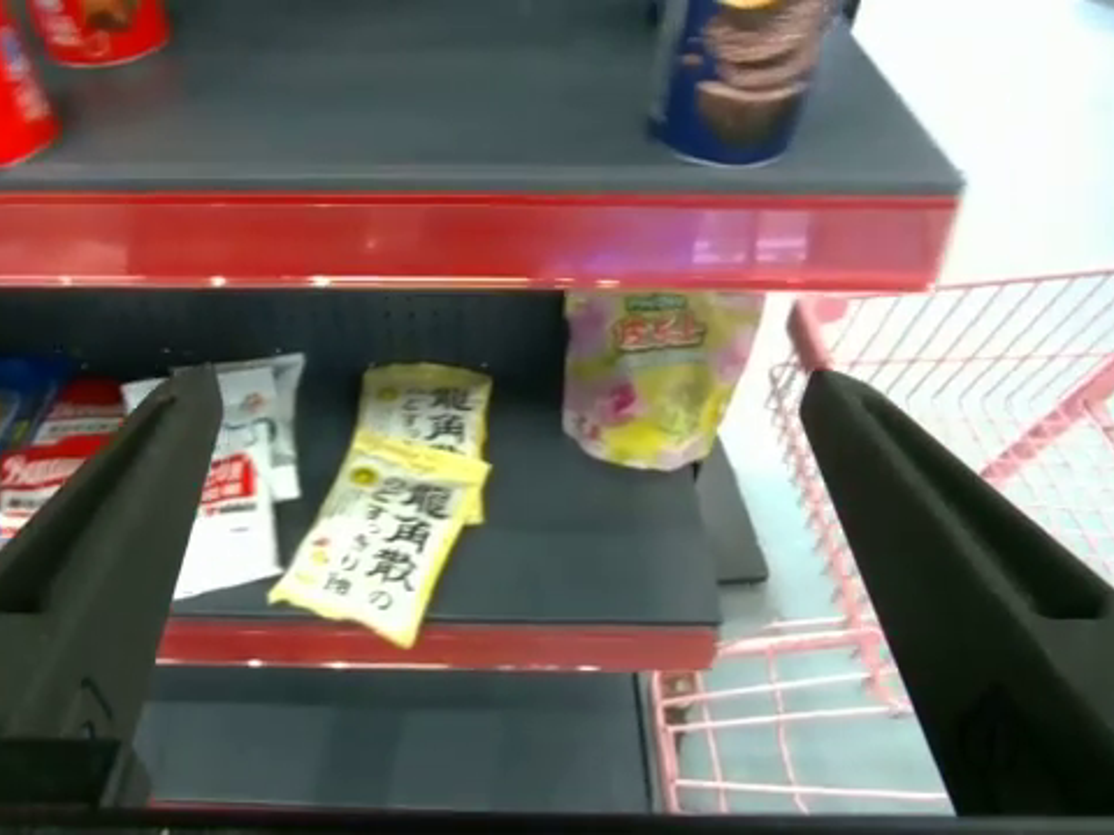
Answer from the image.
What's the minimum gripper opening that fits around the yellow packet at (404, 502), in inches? 4.9 inches
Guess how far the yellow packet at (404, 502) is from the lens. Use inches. 27.3 inches
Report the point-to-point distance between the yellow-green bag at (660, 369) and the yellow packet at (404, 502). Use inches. 10.2 inches
